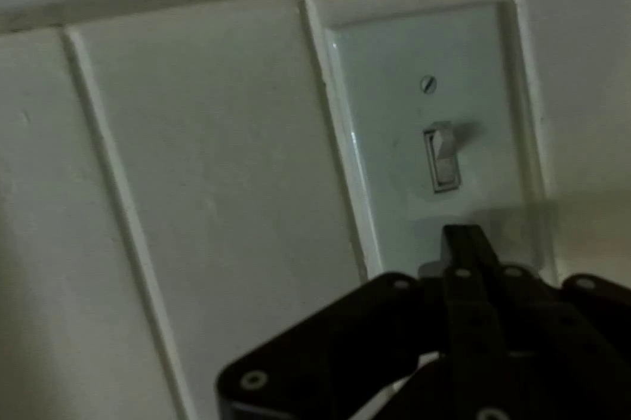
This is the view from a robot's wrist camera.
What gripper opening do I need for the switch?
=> 1.2 centimeters
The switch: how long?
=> 2.8 centimeters
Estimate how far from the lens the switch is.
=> 17.4 centimeters
